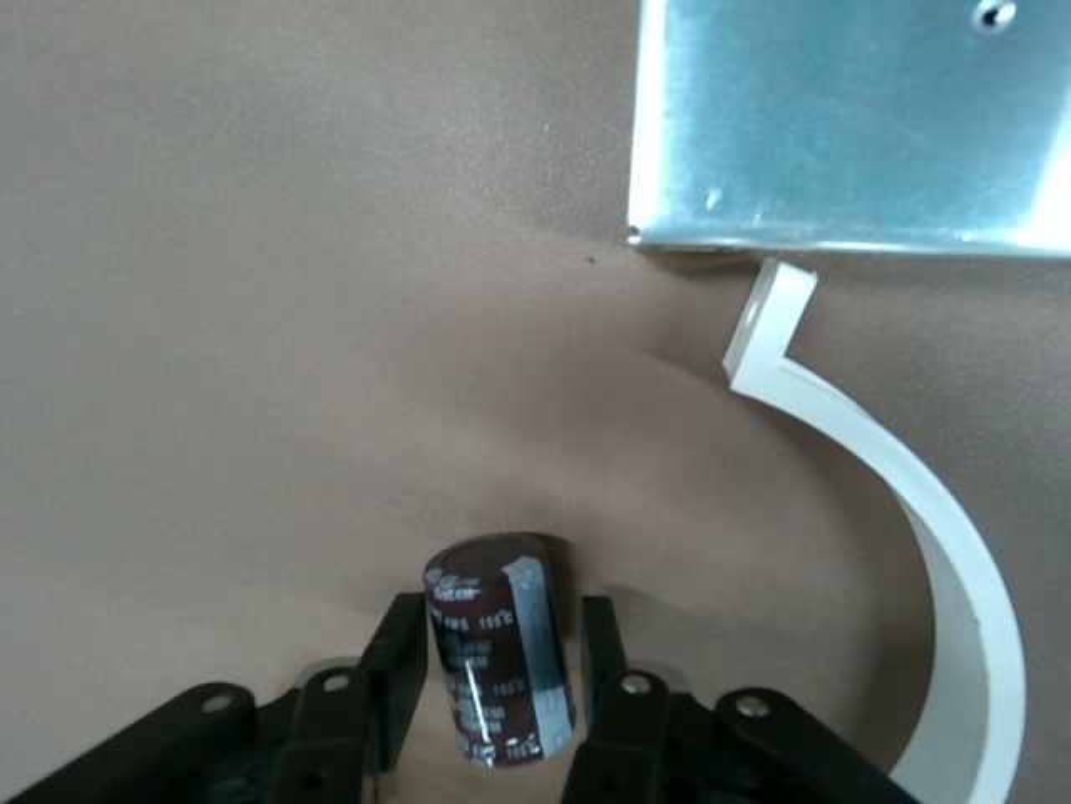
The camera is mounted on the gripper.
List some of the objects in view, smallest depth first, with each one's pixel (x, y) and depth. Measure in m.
silver metal box: [944, 126]; 0.100 m
white curved plastic part: [966, 742]; 0.139 m

